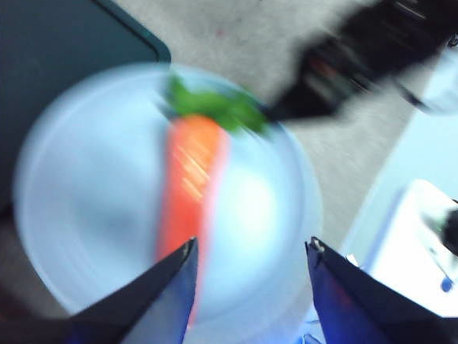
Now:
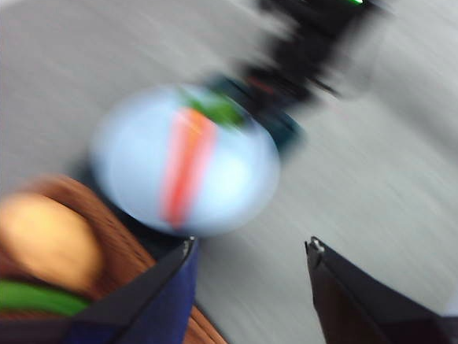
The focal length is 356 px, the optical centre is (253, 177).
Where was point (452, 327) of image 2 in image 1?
on the gripper
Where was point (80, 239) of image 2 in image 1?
out of view
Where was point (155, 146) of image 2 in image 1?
out of view
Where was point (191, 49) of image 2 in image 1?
out of view
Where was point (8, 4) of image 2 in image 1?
out of view
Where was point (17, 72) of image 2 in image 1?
out of view
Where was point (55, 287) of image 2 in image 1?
out of view
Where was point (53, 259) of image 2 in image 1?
out of view
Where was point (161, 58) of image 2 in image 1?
out of view
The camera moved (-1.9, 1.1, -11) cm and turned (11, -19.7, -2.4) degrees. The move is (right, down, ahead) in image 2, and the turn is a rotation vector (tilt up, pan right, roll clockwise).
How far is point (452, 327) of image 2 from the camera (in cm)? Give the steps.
Same point in image 1: it moves with the camera, so can't triangulate
Depth by eye: about 5.5 cm
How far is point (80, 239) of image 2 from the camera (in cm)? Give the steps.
Same point in image 1: out of view, so can't triangulate
Depth by eye: about 33.3 cm
